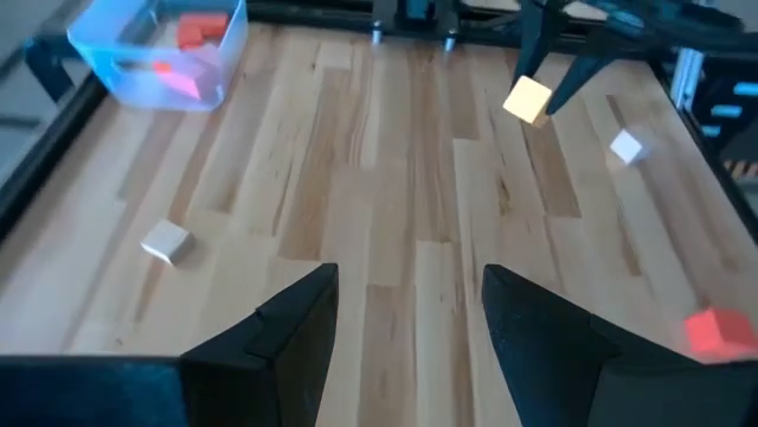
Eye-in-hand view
Q1. Horizontally, does moving the gripper right lead toward the orange block near 719,331?
A1. Yes

Q2. answer left or right: which way must the cube near 167,242 move to be horizontally centred in the image?
A2. Right

Q3. Quick one: in the image, is the orange block near 719,331 down or up from the cube near 167,242?
A3. Down

